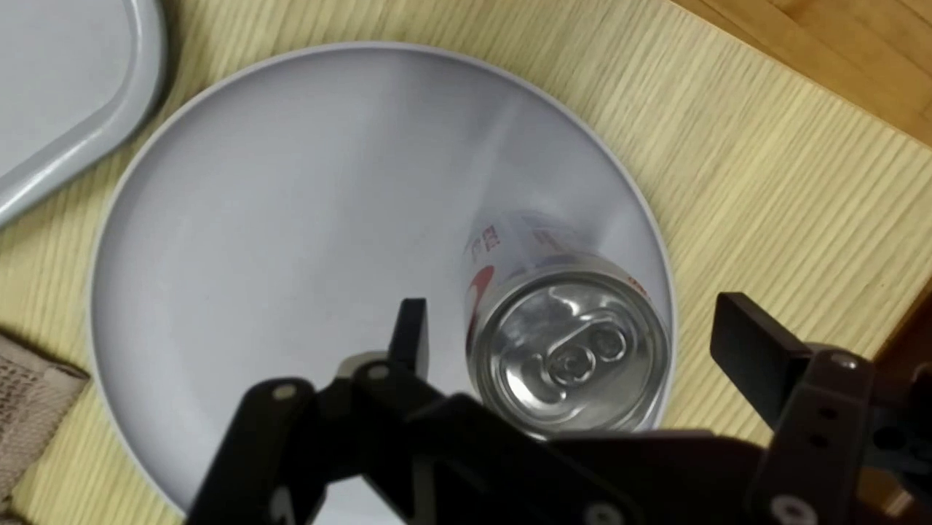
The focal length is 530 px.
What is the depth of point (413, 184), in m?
0.238
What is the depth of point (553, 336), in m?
0.146
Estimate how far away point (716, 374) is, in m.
0.267
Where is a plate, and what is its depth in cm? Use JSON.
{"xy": [306, 188], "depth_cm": 23.7}
